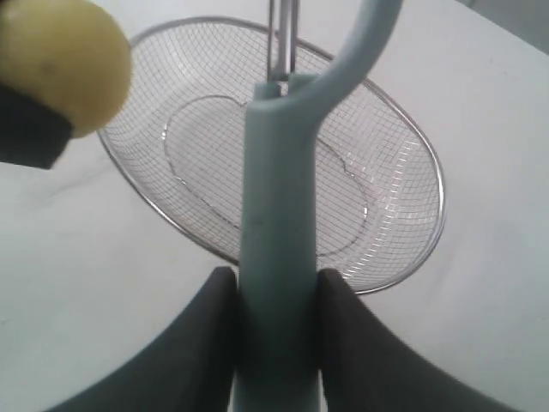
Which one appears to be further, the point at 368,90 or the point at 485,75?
the point at 485,75

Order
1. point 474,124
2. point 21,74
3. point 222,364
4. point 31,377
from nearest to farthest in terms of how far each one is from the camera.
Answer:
point 222,364, point 21,74, point 31,377, point 474,124

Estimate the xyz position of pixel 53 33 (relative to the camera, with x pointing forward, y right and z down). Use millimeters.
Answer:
(130, -67, -47)

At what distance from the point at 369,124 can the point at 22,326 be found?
334mm

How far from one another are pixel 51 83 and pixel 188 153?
26.9cm

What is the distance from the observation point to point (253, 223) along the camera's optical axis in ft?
0.335

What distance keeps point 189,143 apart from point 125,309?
159 mm

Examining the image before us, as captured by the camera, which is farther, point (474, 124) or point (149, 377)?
point (474, 124)

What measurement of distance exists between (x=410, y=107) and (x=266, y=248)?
413 millimetres

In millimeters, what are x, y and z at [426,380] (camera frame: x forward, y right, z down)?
(67, 24, 30)

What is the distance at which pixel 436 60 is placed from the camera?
509mm

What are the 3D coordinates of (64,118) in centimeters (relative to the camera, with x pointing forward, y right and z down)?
(13.9, -6.8, -2.2)

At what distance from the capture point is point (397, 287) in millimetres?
377

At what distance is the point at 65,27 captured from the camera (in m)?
0.132

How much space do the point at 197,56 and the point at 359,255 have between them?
24.4 centimetres

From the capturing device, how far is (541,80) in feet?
1.712

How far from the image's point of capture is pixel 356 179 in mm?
416

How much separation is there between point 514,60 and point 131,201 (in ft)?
1.582

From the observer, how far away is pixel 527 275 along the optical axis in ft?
1.322

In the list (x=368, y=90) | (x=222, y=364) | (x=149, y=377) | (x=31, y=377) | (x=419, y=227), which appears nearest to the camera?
(x=149, y=377)

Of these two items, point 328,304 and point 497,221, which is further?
point 497,221

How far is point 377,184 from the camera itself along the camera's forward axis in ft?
1.338

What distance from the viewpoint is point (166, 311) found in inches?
13.22
